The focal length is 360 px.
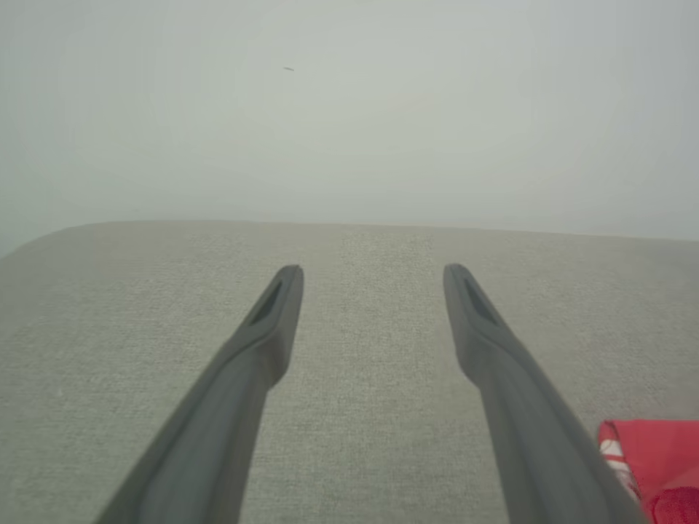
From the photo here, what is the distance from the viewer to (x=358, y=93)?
510mm

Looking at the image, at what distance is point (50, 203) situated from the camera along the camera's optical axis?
63.1 cm

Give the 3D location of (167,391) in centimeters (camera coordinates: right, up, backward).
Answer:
(-11.2, -8.0, -23.2)

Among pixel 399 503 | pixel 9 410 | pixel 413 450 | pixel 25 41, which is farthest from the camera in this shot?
pixel 25 41

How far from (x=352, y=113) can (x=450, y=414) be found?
0.445m

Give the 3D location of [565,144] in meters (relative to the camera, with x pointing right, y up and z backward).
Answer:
(0.346, 0.190, -0.534)

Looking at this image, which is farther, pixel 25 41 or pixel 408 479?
pixel 25 41

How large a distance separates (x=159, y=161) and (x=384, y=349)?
1.664 ft

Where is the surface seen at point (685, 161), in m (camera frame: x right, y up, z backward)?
(0.577, 0.173, -0.539)

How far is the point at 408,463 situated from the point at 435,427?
0.088 ft

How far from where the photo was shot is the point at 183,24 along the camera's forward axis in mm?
478

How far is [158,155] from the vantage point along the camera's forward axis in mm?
577

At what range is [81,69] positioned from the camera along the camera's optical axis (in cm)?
51.5

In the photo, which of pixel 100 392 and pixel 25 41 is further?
pixel 25 41

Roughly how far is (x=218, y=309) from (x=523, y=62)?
51.0cm

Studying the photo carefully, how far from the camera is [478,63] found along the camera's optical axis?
480mm

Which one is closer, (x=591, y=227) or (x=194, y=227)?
(x=194, y=227)

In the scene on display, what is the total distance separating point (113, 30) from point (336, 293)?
488mm

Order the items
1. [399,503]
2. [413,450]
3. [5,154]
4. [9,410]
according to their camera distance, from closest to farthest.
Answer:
1. [399,503]
2. [413,450]
3. [9,410]
4. [5,154]

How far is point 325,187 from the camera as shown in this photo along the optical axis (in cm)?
58.8

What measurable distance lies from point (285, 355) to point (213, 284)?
265mm

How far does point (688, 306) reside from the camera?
297 mm

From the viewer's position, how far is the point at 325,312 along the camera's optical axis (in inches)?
11.54
